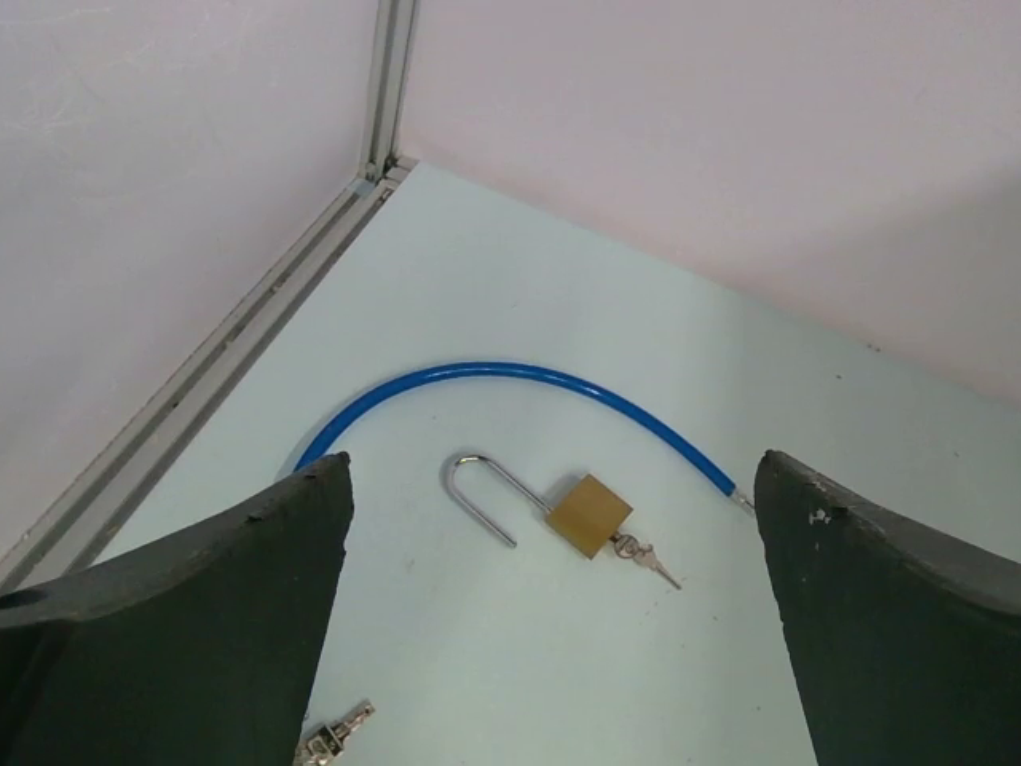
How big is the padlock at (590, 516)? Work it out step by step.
True span ≈ 4.5 cm
Edge pixels: (566, 495), (612, 535)
Apparent span = √((612 - 566)² + (535 - 495)²) = 61 px
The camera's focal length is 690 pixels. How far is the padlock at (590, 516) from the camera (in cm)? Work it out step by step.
Depth = focal length × true span / apparent span = 690 × 4.5 / 61 = 50.9 cm
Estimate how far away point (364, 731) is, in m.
0.387
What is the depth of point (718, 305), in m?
0.769
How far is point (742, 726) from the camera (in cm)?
45.9
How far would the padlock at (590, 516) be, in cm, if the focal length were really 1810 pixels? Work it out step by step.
Depth = focal length × true span / apparent span = 1810 × 4.5 / 61 = 133.5 cm
